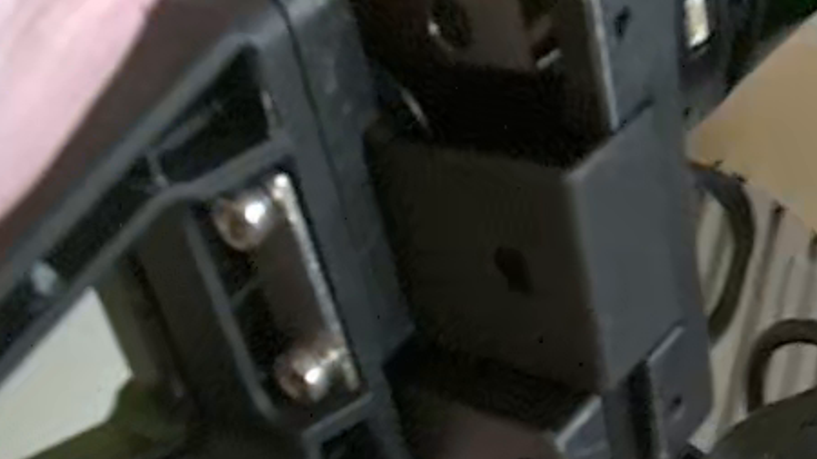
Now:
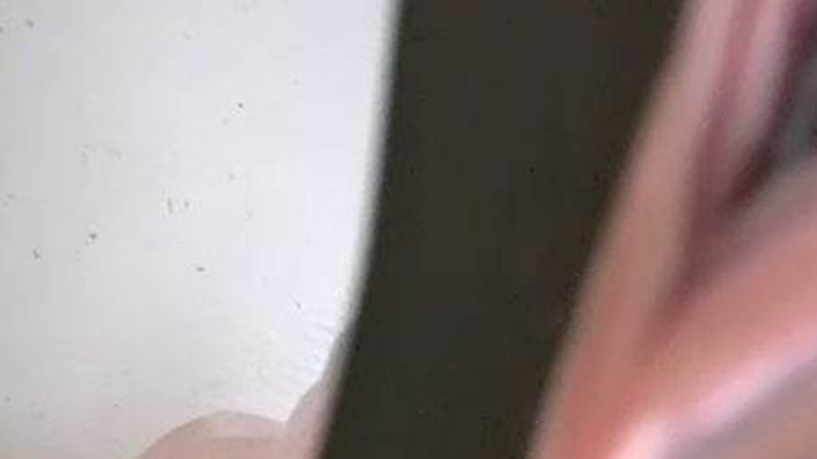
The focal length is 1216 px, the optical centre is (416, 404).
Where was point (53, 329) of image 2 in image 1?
out of view
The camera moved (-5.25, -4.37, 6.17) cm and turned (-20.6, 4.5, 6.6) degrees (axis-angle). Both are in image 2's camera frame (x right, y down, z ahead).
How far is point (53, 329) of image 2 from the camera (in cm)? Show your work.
In image 1: out of view, so can't triangulate
Depth by eye ≈ 34.6 cm
